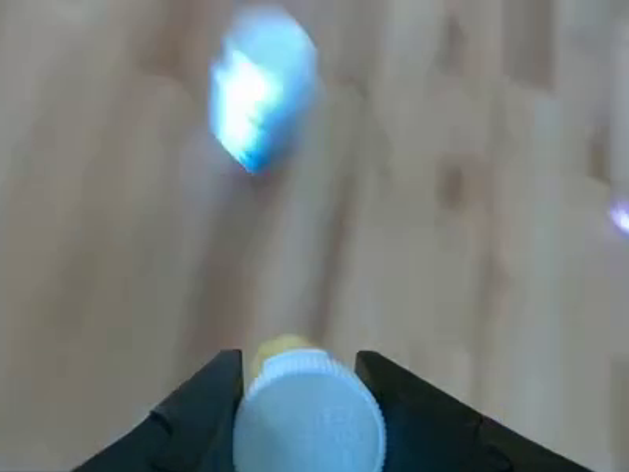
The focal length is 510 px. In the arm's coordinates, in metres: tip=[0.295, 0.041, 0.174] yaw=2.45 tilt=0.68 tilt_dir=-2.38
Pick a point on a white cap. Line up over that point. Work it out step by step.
White cap: pixel (308, 436)
Where the gripper would land: (308, 376)
Offset right in the picture ≈ -0.005 m
Offset up in the picture ≈ -0.013 m
Picture right, in the arm's axes = (cos(yaw), sin(yaw)) = (cos(2.45), sin(2.45)) = (-0.770, 0.638)
Picture up, in the arm's axes = (-sin(yaw), cos(yaw)) = (-0.638, -0.770)
Move = offset right × picture right + offset up × picture up = -0.005 × (-0.770, 0.638) + (-0.013) × (-0.638, -0.770) = (0.012, 0.007) m
Target = tip + move = (0.295, 0.041) + (0.012, 0.007) = (0.307, 0.048) m
Length of the move = √(0.012² + 0.007²) = 0.014 m
Already lined up (within 0.02 m)? 0.014 < 0.02, so yes
